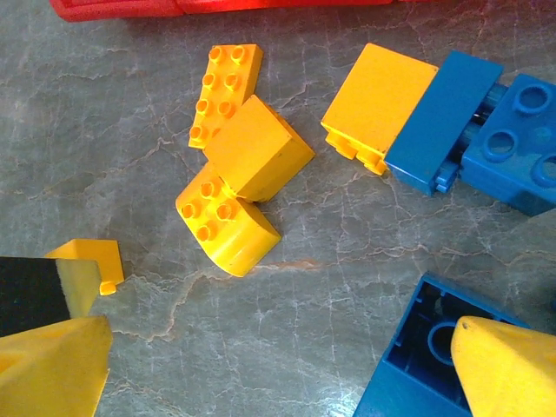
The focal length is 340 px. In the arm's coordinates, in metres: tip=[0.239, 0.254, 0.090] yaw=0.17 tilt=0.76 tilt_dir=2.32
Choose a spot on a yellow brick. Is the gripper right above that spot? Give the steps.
Yellow brick: pixel (257, 152)
Going straight down, the gripper lands at: (355, 303)
Offset right in the picture ≈ -0.034 m
Offset up in the picture ≈ 0.069 m
Picture right, in the arm's axes = (cos(yaw), sin(yaw)) = (cos(0.17), sin(0.17)) = (0.986, 0.169)
Picture up, in the arm's axes = (-sin(yaw), cos(yaw)) = (-0.169, 0.986)
Move = offset right × picture right + offset up × picture up = -0.034 × (0.986, 0.169) + 0.069 × (-0.169, 0.986) = (-0.045, 0.062) m
Goal = tip + move = (0.239, 0.254) + (-0.045, 0.062) = (0.194, 0.316) m
Length of the move = √((-0.045)² + 0.062²) = 0.077 m
Lined up (within 0.02 m)? 0.077 ≥ 0.02, so no
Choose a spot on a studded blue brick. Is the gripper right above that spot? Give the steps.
Studded blue brick: pixel (413, 382)
Going straight down, the gripper lands at: (355, 303)
Offset right in the picture ≈ 0.028 m
Offset up in the picture ≈ -0.022 m
Picture right, in the arm's axes = (cos(yaw), sin(yaw)) = (cos(0.17), sin(0.17)) = (0.986, 0.169)
Picture up, in the arm's axes = (-sin(yaw), cos(yaw)) = (-0.169, 0.986)
Move = offset right × picture right + offset up × picture up = 0.028 × (0.986, 0.169) + (-0.022) × (-0.169, 0.986) = (0.031, -0.017) m
Goal = tip + move = (0.239, 0.254) + (0.031, -0.017) = (0.270, 0.237) m
Length of the move = √(0.031² + (-0.017)²) = 0.035 m
Lined up (within 0.02 m)? 0.035 ≥ 0.02, so no
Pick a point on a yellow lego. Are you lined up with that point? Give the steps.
Yellow lego: pixel (387, 82)
Going straight down, the gripper lands at: (355, 303)
Offset right in the picture ≈ 0.024 m
Offset up in the picture ≈ 0.089 m
Picture right, in the arm's axes = (cos(yaw), sin(yaw)) = (cos(0.17), sin(0.17)) = (0.986, 0.169)
Picture up, in the arm's axes = (-sin(yaw), cos(yaw)) = (-0.169, 0.986)
Move = offset right × picture right + offset up × picture up = 0.024 × (0.986, 0.169) + 0.089 × (-0.169, 0.986) = (0.009, 0.092) m
Goal = tip + move = (0.239, 0.254) + (0.009, 0.092) = (0.248, 0.346) m
Length of the move = √(0.009² + 0.092²) = 0.092 m
Lined up (within 0.02 m)? 0.092 ≥ 0.02, so no
